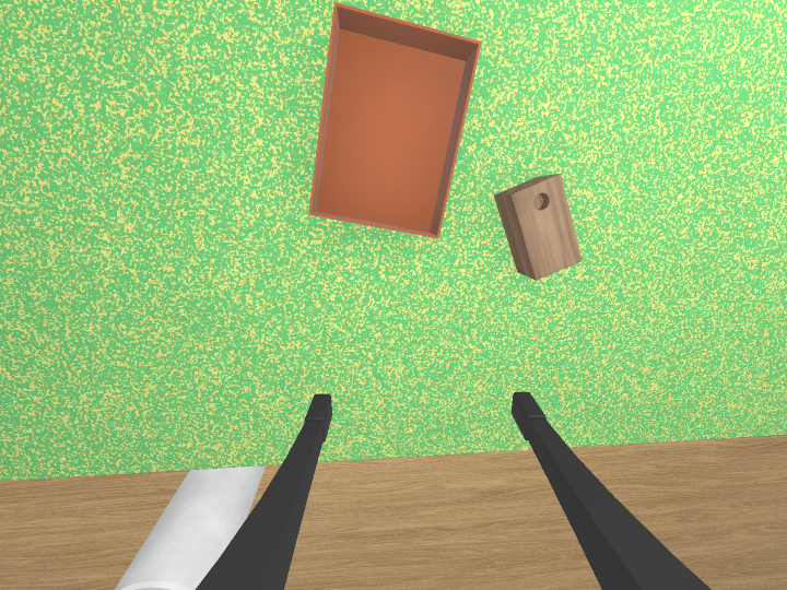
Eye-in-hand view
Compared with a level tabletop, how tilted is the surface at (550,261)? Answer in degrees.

0

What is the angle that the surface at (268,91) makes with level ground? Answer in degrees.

0

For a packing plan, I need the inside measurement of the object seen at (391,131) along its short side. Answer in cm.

8

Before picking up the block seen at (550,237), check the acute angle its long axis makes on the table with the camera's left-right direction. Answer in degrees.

68

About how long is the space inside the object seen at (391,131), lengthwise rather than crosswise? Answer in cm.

11

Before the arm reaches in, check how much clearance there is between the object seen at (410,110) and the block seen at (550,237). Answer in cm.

4

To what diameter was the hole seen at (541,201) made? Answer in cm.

1

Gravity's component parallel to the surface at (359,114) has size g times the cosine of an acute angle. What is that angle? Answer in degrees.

90

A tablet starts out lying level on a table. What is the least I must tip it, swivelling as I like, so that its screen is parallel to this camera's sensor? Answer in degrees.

16

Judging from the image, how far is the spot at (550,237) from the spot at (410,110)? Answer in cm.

13

